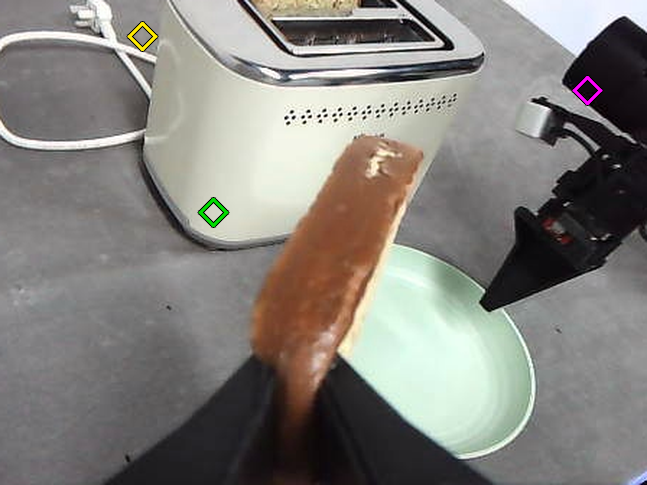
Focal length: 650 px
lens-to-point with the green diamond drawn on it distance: 50.3 cm
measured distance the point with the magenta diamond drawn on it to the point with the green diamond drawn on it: 28.3 cm
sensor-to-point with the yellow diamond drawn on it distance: 74.7 cm
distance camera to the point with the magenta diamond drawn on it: 46.3 cm
